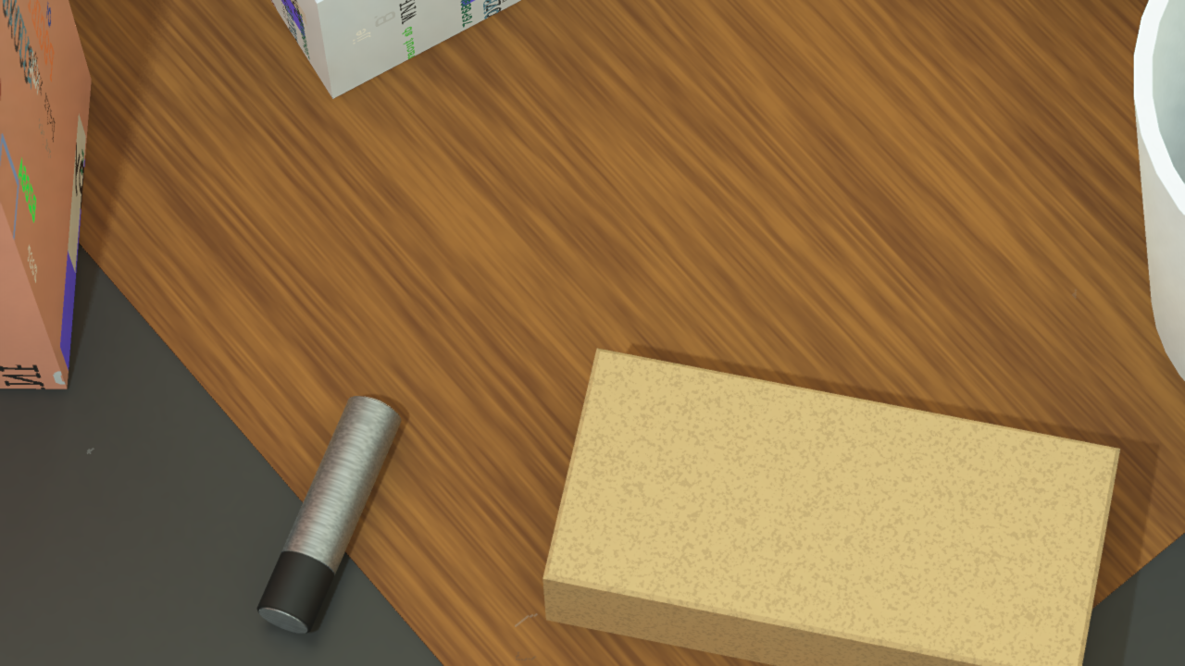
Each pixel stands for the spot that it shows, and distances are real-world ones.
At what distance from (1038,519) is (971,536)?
1.2cm

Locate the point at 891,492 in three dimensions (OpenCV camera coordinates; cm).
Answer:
(5.3, 2.8, 70.5)

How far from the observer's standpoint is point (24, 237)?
0.690m

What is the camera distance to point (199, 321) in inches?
29.35

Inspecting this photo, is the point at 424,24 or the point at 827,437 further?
the point at 424,24

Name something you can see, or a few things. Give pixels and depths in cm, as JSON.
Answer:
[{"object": "battery", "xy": [329, 514], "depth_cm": 71.9}]

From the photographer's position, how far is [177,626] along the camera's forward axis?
0.722 metres

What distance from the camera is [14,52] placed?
67.7cm

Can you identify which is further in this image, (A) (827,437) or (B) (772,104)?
(B) (772,104)

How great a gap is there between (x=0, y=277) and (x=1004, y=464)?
17.9 cm

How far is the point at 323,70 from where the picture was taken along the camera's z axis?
0.757 metres

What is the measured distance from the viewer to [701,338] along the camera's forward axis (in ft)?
2.436

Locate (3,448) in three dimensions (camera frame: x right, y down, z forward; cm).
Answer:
(-10.9, 2.1, 73.7)

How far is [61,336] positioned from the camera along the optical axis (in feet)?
2.403

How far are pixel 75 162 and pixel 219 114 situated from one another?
0.032 m

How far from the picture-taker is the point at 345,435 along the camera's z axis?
72.5 cm

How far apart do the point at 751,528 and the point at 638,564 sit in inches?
0.83
